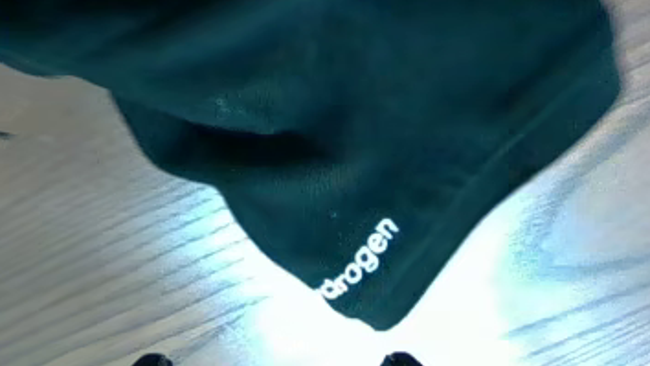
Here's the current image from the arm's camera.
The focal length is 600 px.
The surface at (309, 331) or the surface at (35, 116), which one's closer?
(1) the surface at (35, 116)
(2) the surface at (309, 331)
1
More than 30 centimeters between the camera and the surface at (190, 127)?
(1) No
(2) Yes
1
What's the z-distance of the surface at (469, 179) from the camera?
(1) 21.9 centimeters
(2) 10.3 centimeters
1
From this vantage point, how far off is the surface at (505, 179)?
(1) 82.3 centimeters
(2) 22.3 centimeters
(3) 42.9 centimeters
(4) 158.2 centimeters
2
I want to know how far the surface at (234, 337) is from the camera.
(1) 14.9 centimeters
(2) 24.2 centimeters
2
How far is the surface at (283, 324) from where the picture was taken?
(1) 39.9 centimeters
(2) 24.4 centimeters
2
